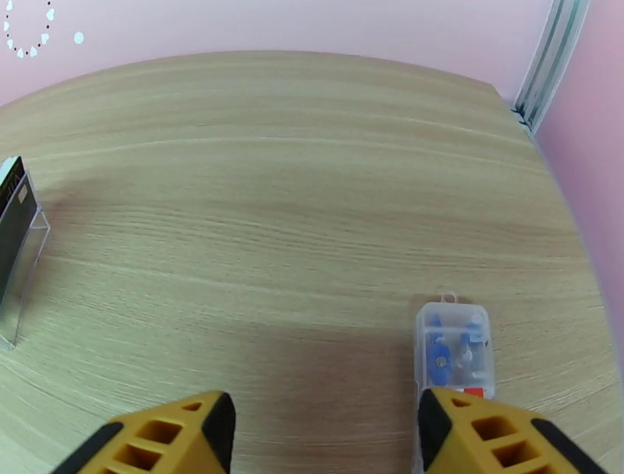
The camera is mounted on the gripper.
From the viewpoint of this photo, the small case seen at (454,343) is 148 mm away.
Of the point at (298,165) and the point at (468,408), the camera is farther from the point at (298,165).
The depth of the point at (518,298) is 182 mm.
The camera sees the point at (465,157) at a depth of 258 mm.
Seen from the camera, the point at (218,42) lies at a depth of 348 mm.
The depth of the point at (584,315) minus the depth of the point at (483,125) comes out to -118 mm.
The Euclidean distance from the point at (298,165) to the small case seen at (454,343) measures 159 mm.
